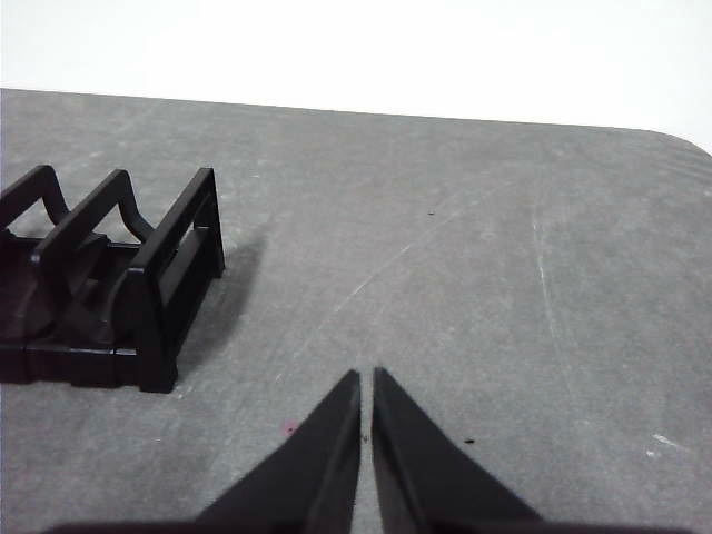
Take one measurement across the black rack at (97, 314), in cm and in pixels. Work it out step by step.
Physical size ≈ 12.7 cm
Edge pixels: (109, 386), (112, 173)
Size in pixels = √((112 − 109)² + (386 − 173)²) = 213 px
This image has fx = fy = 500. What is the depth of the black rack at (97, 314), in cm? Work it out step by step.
Depth = focal length × physical size / size in pixels = 500 × 12.7 / 213 = 29.8 cm
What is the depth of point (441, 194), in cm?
49.3
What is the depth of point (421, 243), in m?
0.411
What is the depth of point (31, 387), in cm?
26.3
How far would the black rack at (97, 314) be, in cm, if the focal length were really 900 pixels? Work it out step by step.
Depth = focal length × physical size / size in pixels = 900 × 12.7 / 213 = 53.7 cm
